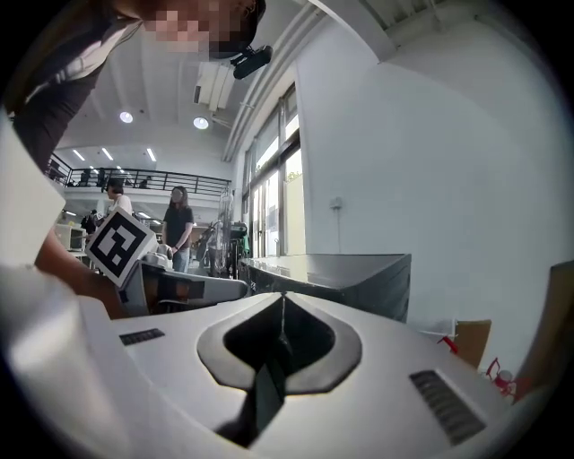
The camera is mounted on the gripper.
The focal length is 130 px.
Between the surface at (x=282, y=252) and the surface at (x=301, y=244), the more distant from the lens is the surface at (x=282, y=252).
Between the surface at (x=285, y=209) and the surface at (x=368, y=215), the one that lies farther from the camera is the surface at (x=285, y=209).
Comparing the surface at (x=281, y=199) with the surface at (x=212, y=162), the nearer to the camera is the surface at (x=281, y=199).
